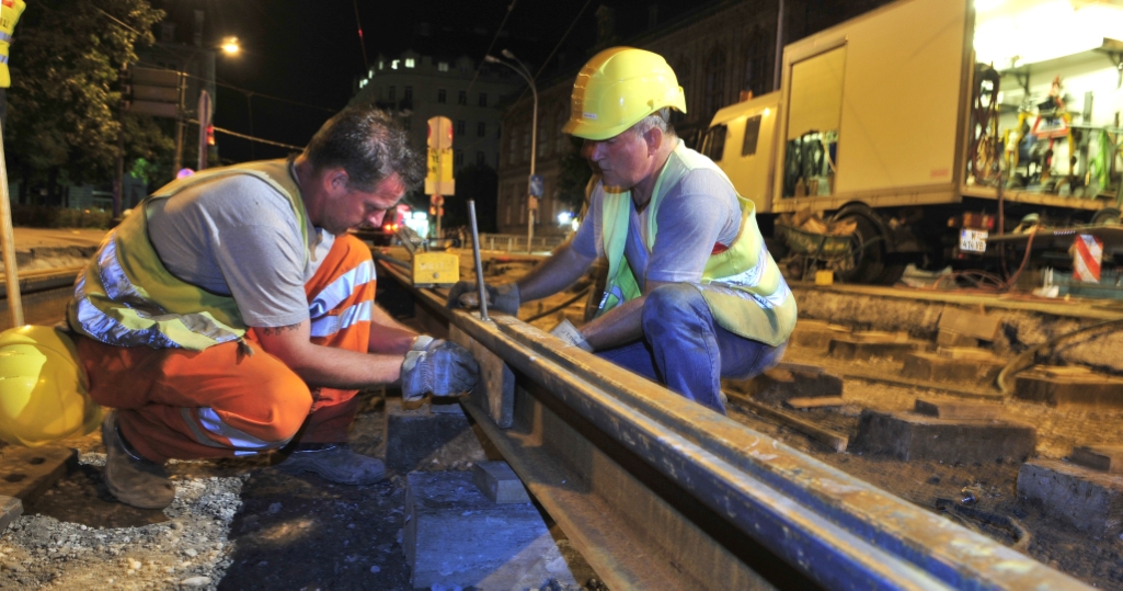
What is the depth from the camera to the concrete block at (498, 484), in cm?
226.6
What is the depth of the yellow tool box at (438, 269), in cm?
577.3
